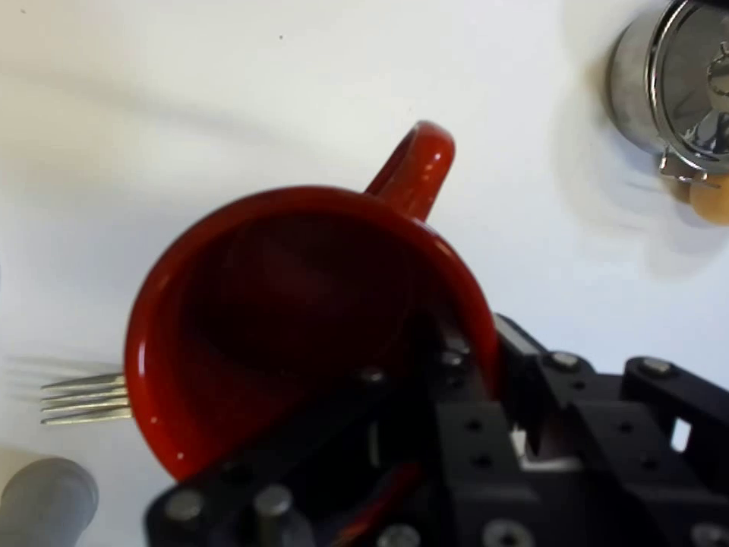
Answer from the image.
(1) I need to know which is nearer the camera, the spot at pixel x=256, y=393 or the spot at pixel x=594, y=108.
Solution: The spot at pixel x=256, y=393
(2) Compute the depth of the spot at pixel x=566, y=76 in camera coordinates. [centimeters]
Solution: 32.5cm
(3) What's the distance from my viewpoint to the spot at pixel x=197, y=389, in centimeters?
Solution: 16.5cm
